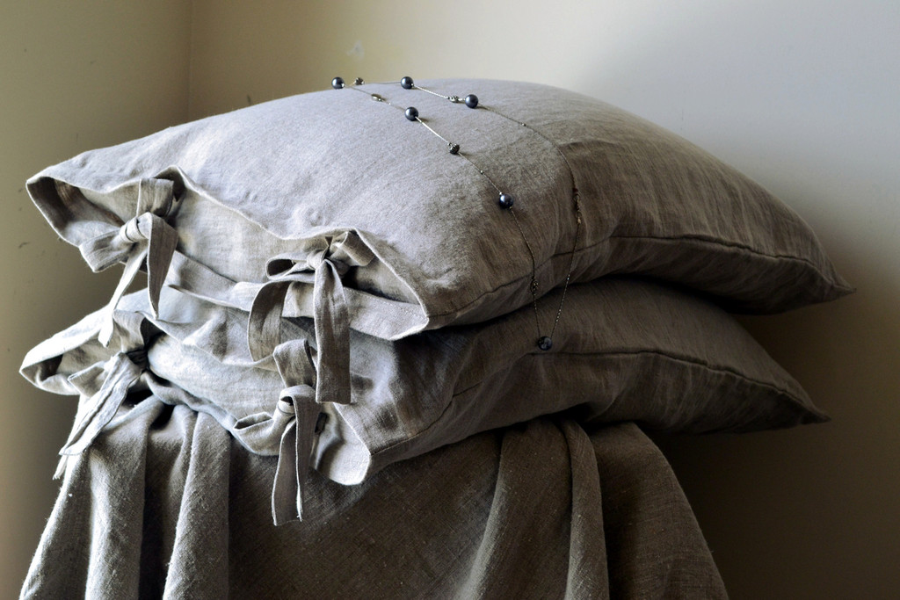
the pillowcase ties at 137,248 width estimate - 7.5 centimeters
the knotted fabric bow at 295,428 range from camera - 93.5 centimeters
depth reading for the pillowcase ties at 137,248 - 105.9 centimeters
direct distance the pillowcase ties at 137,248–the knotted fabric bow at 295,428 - 24.3 centimeters
